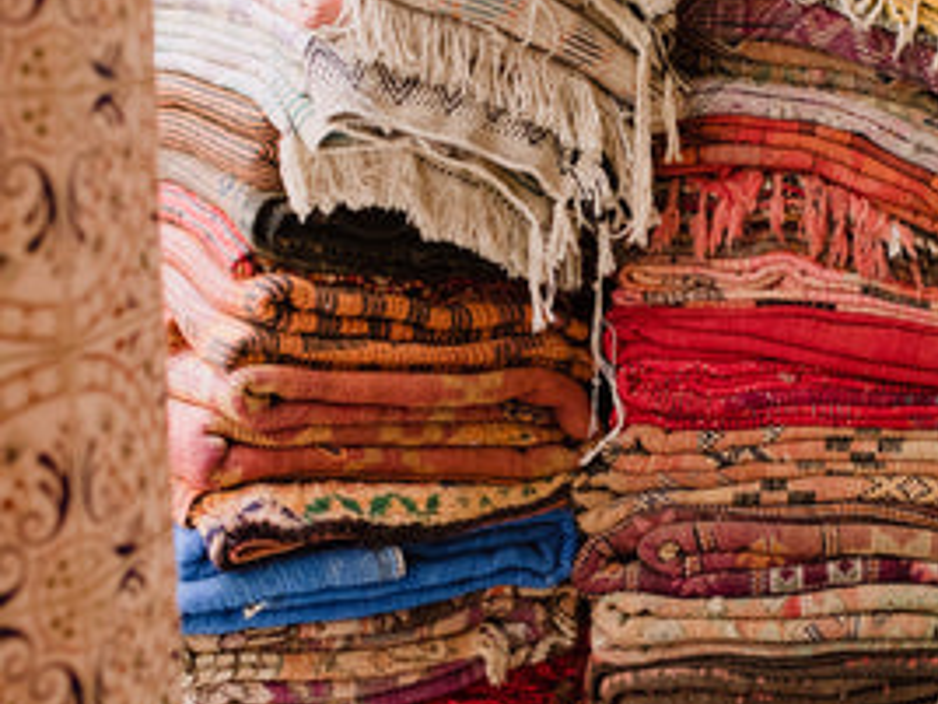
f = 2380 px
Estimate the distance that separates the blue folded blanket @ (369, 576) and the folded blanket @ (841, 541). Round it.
The vector from the blue folded blanket @ (369, 576) to the folded blanket @ (841, 541) has a length of 0.6 metres.
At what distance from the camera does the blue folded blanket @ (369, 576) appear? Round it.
The range from the camera to the blue folded blanket @ (369, 576) is 2.9 metres.
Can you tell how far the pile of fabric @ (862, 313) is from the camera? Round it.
The depth of the pile of fabric @ (862, 313) is 3.0 metres.
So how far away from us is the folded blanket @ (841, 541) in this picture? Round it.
In camera coordinates, the folded blanket @ (841, 541) has a depth of 3.0 metres.
